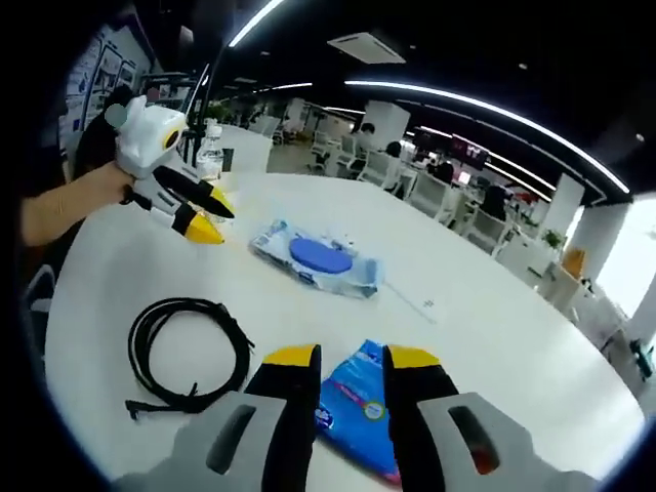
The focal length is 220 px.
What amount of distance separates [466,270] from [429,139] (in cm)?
339.0

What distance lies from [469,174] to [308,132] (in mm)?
3982

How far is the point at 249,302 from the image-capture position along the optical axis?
24.7 centimetres

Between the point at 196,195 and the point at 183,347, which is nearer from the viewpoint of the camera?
the point at 183,347

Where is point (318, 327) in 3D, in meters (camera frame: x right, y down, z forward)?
(-0.037, 0.095, 0.253)

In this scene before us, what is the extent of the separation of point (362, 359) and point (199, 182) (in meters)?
0.282

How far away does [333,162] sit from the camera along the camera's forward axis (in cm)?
370.6

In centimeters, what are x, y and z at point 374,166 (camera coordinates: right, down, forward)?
(37.7, -121.2, 300.4)

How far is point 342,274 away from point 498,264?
2.342 ft

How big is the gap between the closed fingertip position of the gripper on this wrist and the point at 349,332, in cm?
14.3

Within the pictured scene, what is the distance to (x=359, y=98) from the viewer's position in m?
4.652

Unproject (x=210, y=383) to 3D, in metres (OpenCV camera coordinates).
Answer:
(-0.129, 0.125, 0.143)

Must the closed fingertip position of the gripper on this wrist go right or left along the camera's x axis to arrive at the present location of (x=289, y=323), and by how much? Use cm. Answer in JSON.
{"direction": "left", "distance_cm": 8.2}

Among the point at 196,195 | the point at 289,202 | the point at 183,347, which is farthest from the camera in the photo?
the point at 289,202

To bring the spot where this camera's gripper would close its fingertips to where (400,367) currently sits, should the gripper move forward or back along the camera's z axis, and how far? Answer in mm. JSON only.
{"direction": "back", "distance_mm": 44}

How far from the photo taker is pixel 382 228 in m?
0.613

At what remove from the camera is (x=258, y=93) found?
4211 millimetres

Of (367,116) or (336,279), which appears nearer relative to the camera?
(336,279)

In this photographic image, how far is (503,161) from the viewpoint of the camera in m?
4.029

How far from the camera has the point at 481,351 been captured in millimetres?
286

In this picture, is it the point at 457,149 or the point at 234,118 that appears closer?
the point at 457,149

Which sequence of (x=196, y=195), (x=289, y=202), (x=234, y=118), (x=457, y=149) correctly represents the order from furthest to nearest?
(x=234, y=118), (x=457, y=149), (x=289, y=202), (x=196, y=195)

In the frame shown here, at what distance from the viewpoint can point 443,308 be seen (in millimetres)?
364

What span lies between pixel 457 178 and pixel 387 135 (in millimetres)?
2606

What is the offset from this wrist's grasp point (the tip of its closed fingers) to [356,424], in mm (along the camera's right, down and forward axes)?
(-6, 81, 2)

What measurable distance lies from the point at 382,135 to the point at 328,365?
5469 millimetres

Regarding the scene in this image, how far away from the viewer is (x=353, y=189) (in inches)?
36.20
